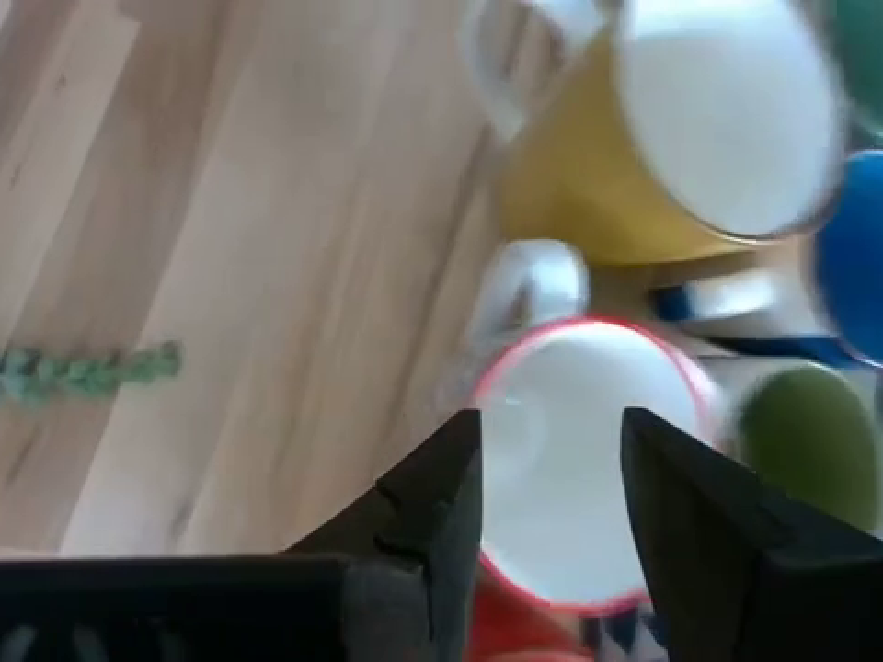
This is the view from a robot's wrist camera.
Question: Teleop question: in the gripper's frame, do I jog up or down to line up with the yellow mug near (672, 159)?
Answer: up

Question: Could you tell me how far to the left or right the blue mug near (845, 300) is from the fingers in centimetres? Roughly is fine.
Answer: right 13 cm

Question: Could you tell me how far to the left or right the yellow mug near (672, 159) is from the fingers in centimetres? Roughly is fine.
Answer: right 4 cm

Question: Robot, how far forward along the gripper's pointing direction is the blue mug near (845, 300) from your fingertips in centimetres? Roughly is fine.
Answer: 14 cm

